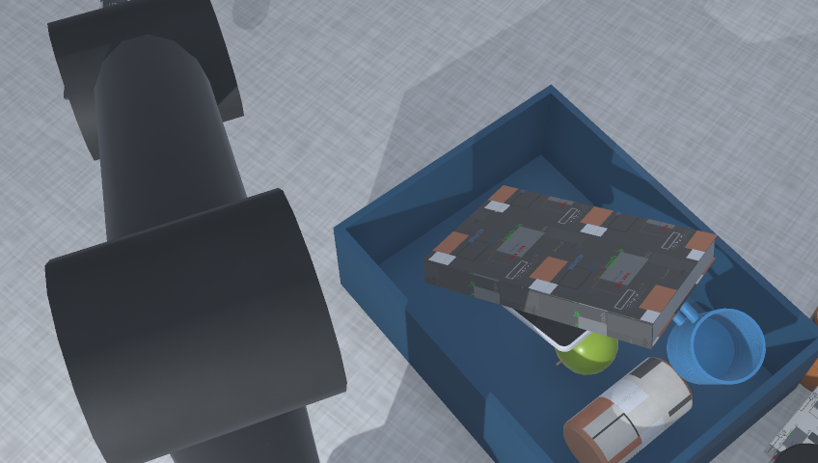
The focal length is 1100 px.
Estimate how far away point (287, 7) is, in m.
1.445
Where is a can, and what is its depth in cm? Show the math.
Pixel: (629, 414)
Edge pixels: (576, 457), (678, 376)
Size in the image = sqrt((678 - 576)^2 + (457 - 376)^2) = 130 px
True size ≈ 12.9 cm
Depth = focal length * true size / size in the image = 1100 * 12.9 / 130 = 109.2 cm
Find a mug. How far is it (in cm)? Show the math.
Pixel: (715, 346)
Edge pixels: (667, 338), (764, 354)
Size in the image = sqrt((764 - 667)^2 + (354 - 338)^2) = 98 px
True size ≈ 9.5 cm
Depth = focal length * true size / size in the image = 1100 * 9.5 / 98 = 106.6 cm
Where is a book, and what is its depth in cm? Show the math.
Pixel: (574, 263)
Edge pixels: (451, 233), (689, 293)
Size in the image = sqrt((689 - 451)^2 + (293 - 233)^2) = 245 px
True size ≈ 24.1 cm
Depth = focal length * true size / size in the image = 1100 * 24.1 / 245 = 108.2 cm
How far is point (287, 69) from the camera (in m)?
1.389
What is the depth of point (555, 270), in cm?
103.5
